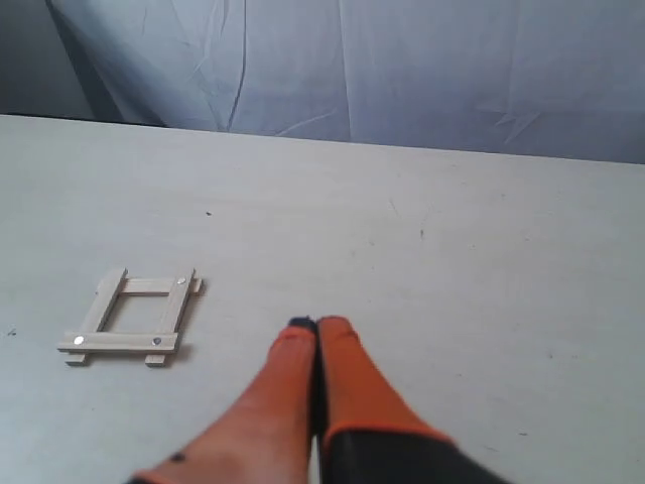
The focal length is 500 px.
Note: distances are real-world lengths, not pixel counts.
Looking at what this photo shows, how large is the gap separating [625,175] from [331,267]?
0.379 metres

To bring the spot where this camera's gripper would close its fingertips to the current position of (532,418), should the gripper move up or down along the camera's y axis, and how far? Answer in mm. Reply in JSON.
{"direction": "down", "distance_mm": 119}

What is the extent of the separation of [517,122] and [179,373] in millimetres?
586

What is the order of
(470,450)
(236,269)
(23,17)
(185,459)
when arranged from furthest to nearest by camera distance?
(23,17), (236,269), (470,450), (185,459)

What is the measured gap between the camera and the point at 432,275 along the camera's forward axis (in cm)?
50.6

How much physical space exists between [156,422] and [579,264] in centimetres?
42.1

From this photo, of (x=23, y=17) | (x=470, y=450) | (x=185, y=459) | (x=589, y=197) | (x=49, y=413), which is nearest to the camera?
(x=185, y=459)

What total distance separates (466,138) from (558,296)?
37.5cm

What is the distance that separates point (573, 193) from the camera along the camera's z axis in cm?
58.8

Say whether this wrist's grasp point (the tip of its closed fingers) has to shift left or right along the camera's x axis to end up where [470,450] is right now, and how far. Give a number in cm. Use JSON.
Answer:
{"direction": "right", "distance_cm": 11.0}

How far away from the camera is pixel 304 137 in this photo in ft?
2.953

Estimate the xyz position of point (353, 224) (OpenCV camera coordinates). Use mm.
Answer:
(37, 4, 580)

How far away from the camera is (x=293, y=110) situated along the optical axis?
34.26 inches

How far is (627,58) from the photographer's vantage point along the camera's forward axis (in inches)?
25.19

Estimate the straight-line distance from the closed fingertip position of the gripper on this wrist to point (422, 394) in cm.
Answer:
31.7

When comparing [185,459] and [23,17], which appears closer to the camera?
[185,459]

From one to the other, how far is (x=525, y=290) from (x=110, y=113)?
0.885m

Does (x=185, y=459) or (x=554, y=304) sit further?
(x=554, y=304)

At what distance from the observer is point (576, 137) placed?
726mm

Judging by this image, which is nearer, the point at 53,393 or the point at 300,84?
the point at 53,393

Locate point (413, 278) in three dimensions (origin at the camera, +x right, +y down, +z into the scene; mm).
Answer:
(94, 58, 505)

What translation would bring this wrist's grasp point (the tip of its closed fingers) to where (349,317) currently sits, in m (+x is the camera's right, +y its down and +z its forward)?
(0.027, 0.060, 0.354)

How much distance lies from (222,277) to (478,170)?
0.349 metres

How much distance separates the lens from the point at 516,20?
2.156ft

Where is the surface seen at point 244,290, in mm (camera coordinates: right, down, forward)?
(-79, 72, 513)

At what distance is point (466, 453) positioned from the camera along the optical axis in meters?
0.368

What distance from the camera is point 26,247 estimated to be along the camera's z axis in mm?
600
